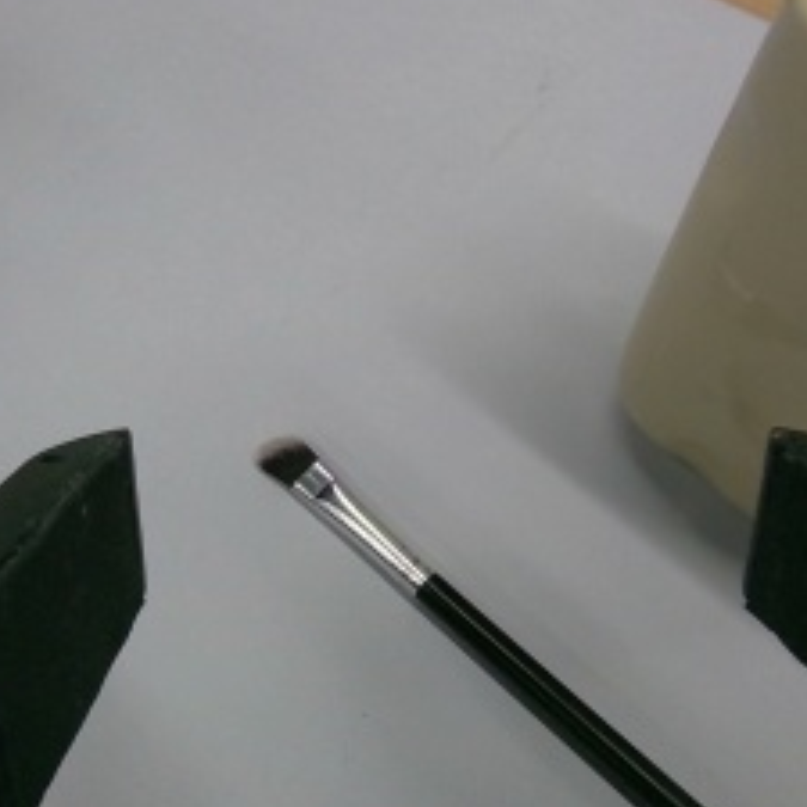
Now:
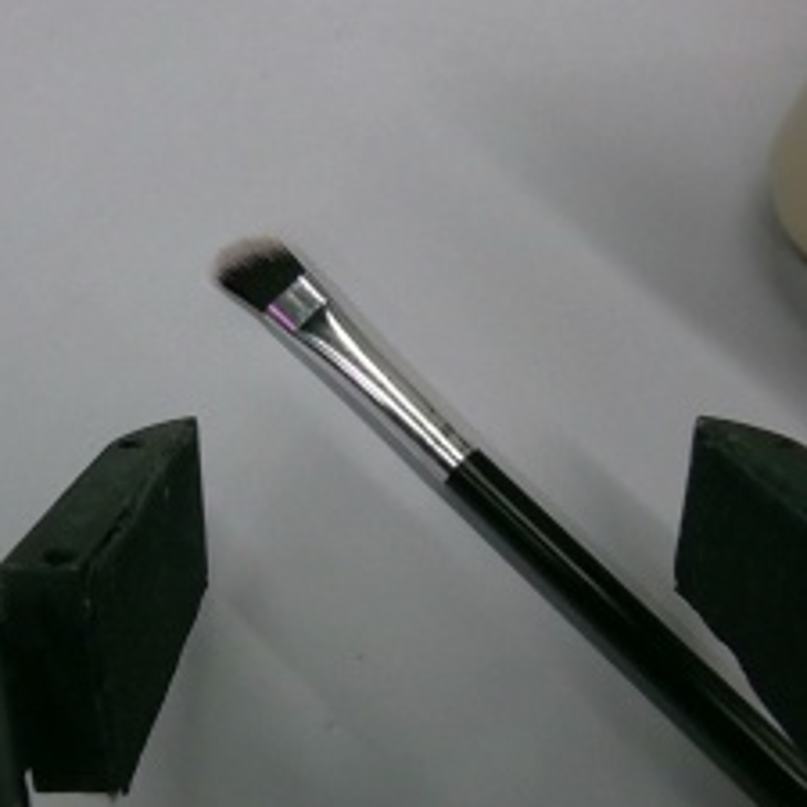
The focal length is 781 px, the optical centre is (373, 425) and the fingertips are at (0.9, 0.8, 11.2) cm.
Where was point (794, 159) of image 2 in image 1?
[629, 378]
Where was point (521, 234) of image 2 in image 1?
[460, 425]
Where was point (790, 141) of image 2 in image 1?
[626, 366]
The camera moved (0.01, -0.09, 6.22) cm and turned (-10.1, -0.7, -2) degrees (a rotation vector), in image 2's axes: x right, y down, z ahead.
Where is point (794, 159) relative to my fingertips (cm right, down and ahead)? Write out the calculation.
Same point in image 1: (629, 378)
Lens distortion: small
Without the rotation = (629, 378) rotated by (10.1, 0.7, 2) degrees = (650, 246)
Parallax in x = 650 - 794 = -144 px
Pixels from centre = 650 - 373 = 277 px
Depth = (focal length * move right - pixels from centre * move ahead) / parallax = (781 * 0.01 - 277 * 6.22) / (-144) = (7.81 - 1722.94) / (-144) = -1715.13 / (-144) = 11.9 cm
Right of the camera = (x - centre x) * depth / focal length = (794 - 373) * 11.9 / 781 = 6.4 cm
Down from the camera = (y - centre y) * depth / focal length = (159 - 425) * 11.9 / 781 = -4.1 cm
From the fingertips = (right, down, depth) - fingertips = (6.4, -4.1, 11.9) - (0.9, 0.8, 11.2) = (5.5, -4.9, 0.7) cm
Would the fingertips close on that exact spot? no
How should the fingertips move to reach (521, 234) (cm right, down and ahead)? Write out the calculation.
Same point in image 1: (460, 425)
Lens distortion: small
Without the rotation = (460, 425) rotated by (10.1, 0.7, 2) degrees = (473, 289)
Parallax in y = 289 - 234 = 55 px
Pixels from centre = 289 - 425 = -136 px
Depth = (focal length * move down - pixels from centre * move ahead) / parallax = (781 * (-0.09) - (-136) * 6.22) / 55 = (-70.29 - (-845.92)) / 55 = 775.63 / 55 = 14.1 cm
Right of the camera = (x - centre x) * depth / focal length = (521 - 373) * 14.1 / 781 = 2.7 cm
Down from the camera = (y - centre y) * depth / focal length = (234 - 425) * 14.1 / 781 = -3.4 cm
From the fingertips = (right, down, depth) - fingertips = (2.7, -3.4, 14.1) - (0.9, 0.8, 11.2) = (1.8, -4.2, 2.9) cm
Would the fingertips close on that exact spot? no
